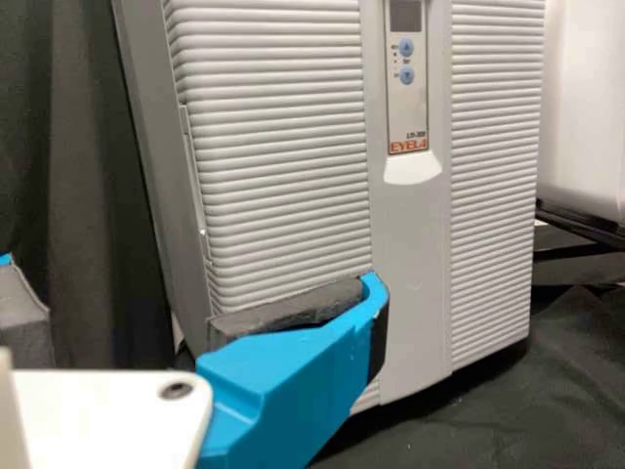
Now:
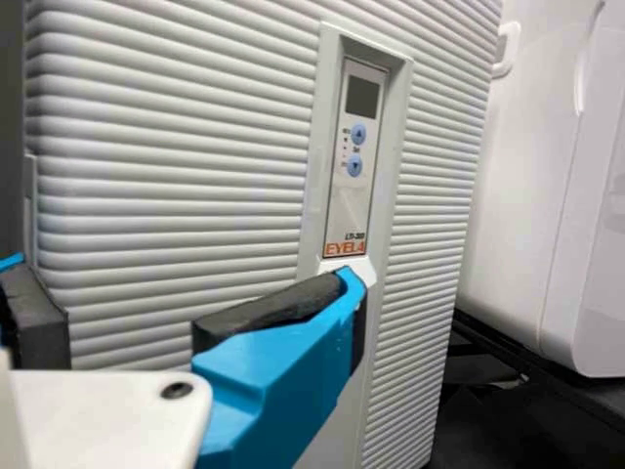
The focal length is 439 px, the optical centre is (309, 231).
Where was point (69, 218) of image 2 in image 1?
[209, 135]
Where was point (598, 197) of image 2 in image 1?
out of view
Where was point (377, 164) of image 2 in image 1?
[428, 69]
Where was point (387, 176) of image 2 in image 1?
[439, 77]
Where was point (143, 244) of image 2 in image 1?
[253, 149]
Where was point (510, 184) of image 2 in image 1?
[584, 70]
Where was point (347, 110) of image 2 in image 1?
[392, 30]
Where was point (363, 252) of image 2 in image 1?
[426, 147]
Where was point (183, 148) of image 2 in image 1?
[269, 80]
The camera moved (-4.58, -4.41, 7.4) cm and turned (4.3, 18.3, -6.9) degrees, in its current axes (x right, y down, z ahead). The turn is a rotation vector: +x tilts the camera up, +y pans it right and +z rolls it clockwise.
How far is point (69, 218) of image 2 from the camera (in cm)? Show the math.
In image 1: (209, 135)
Lens distortion: small
Corrected for the turn = (209, 135) rotated by (-4.3, -18.3, 6.9) degrees = (60, 137)
Shift in y = 137 - 218 = -81 px
Pixels from centre = 137 - 231 = -94 px
Depth = (focal length * move down - pixels from centre * move ahead) / shift = (439 * (-4.41) - (-94) * 7.4) / (-81) = (-1935.99 - (-695.6)) / (-81) = -1240.39 / (-81) = 15.3 cm
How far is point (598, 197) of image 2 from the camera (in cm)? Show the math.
In image 1: out of view, so can't triangulate
Estimated depth ~ 29.1 cm
